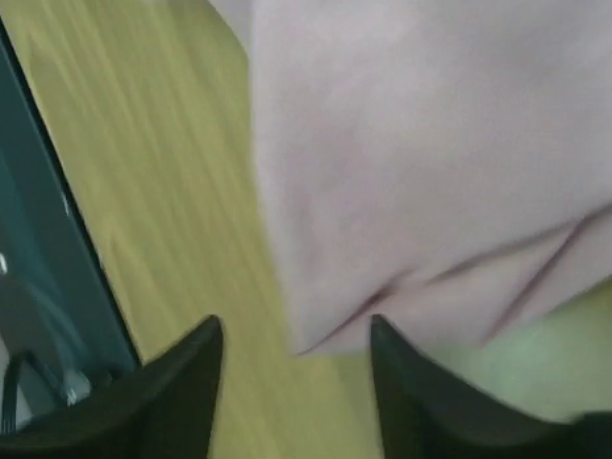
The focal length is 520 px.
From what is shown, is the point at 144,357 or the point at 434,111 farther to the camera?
the point at 144,357

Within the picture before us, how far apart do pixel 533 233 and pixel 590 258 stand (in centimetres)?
1.8

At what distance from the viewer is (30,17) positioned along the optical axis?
0.27 m

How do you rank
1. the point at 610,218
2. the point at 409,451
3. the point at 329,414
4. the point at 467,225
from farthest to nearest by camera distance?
the point at 329,414 > the point at 467,225 > the point at 610,218 > the point at 409,451

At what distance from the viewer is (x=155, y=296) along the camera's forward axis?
0.874 ft

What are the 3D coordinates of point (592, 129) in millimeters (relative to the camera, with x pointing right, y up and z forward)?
(83, 29, 149)

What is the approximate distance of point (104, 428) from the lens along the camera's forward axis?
0.238 ft

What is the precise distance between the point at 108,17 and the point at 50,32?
4.3cm

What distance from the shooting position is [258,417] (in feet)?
0.81

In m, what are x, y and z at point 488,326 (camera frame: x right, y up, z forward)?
(0.064, -0.034, 0.179)

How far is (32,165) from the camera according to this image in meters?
0.30

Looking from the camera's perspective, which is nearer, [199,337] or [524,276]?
[199,337]

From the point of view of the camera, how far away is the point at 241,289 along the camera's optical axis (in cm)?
23.5

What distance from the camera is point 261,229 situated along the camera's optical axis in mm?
222

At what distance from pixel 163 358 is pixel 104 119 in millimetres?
182

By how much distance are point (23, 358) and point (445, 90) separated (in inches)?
10.94

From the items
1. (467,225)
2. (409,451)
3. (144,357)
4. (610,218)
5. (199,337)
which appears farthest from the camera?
(144,357)

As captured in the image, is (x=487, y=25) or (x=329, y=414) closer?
(x=487, y=25)

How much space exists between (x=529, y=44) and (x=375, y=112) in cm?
5.1

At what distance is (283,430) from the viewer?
24.1 cm

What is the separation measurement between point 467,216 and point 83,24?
0.20 metres

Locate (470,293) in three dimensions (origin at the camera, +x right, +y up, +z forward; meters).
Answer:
(0.058, -0.023, 0.180)

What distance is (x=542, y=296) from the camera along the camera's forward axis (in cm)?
16.8
